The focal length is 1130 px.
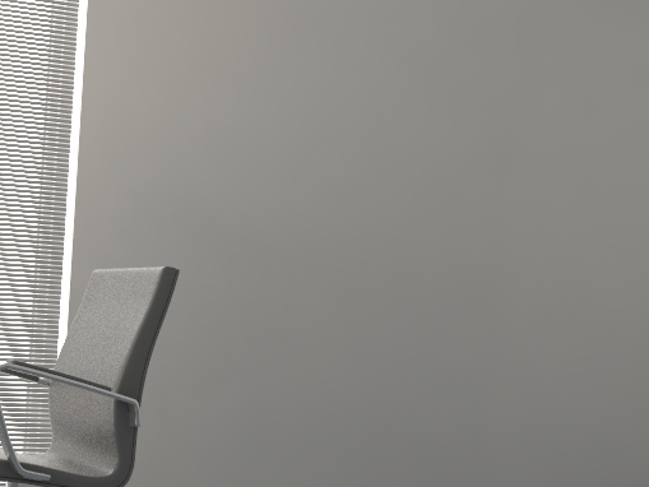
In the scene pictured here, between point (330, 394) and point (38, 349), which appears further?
point (330, 394)

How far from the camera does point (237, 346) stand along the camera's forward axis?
474 cm

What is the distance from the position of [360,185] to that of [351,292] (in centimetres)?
47

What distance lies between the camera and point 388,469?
4952 mm

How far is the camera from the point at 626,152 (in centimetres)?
547

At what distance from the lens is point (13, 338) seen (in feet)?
14.7

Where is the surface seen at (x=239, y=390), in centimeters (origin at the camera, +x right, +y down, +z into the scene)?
(-36, 62, 473)

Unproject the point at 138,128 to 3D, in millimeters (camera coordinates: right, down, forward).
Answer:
(-764, -472, 4648)

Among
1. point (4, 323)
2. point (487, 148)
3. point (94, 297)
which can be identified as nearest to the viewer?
point (94, 297)

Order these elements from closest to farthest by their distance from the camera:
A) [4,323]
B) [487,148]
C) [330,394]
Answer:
[4,323]
[330,394]
[487,148]

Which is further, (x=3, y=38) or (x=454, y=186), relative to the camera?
(x=454, y=186)

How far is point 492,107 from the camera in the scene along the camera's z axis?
5.23 m

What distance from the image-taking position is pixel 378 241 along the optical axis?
197 inches

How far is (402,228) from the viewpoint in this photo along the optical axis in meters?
5.04

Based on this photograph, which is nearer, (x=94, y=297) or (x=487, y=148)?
(x=94, y=297)

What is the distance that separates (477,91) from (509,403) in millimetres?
1435

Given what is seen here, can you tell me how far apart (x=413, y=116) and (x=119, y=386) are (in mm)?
2567

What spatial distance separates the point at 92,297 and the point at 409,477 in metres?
2.19

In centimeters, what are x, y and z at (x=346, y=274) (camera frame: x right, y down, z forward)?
(9, 14, 494)

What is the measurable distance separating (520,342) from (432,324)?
0.46m

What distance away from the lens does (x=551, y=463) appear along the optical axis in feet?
17.2

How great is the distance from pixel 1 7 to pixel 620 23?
9.40 feet

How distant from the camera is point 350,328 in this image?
493 cm
